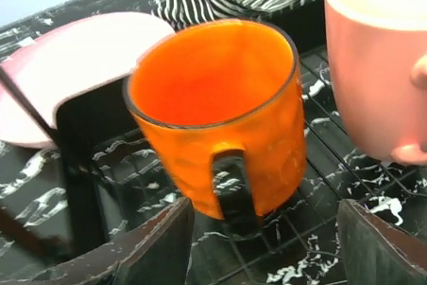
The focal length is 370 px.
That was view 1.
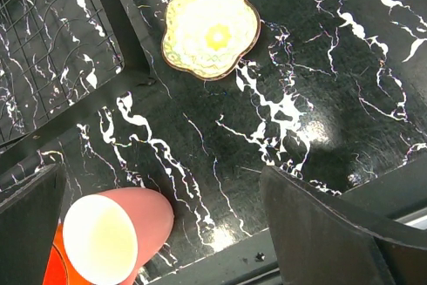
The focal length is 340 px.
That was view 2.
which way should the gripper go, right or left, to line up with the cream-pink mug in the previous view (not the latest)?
Right.
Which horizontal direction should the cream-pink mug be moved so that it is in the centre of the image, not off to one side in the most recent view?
Right.
